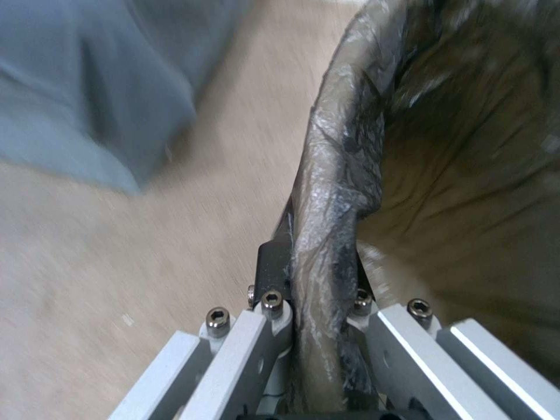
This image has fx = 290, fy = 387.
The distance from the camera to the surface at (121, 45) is 35.6 cm.
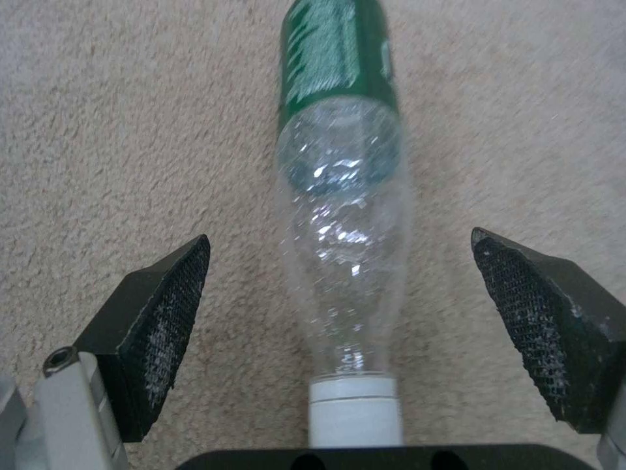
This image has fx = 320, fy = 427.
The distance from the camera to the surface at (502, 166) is 19.5 cm.
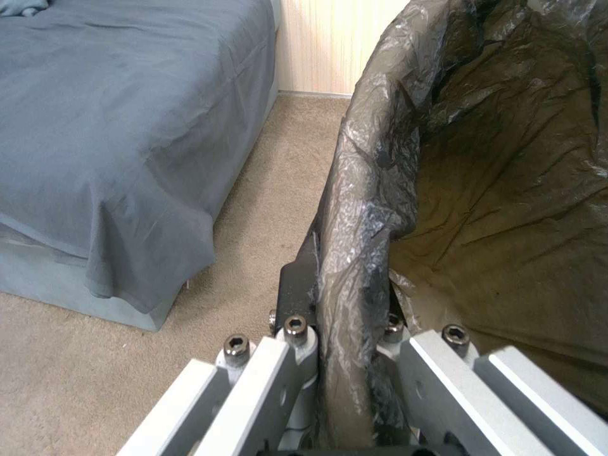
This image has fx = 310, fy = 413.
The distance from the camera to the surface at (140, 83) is 46.8 cm.
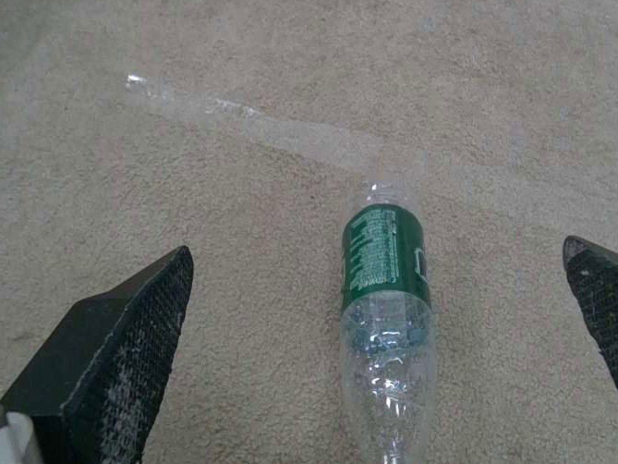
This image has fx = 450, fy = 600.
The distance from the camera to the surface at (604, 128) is 40.4 cm.
